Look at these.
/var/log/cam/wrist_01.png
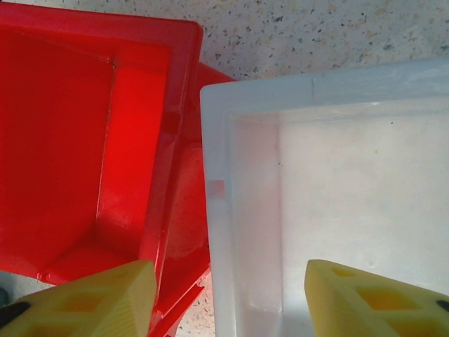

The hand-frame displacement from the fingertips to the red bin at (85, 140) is 10.0 centimetres to the left, 0.7 centimetres up and 11.1 centimetres forward.
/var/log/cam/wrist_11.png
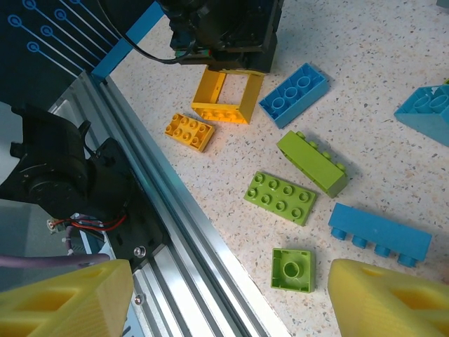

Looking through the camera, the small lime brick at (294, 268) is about 22.5 centimetres away.
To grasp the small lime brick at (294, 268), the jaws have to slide right.
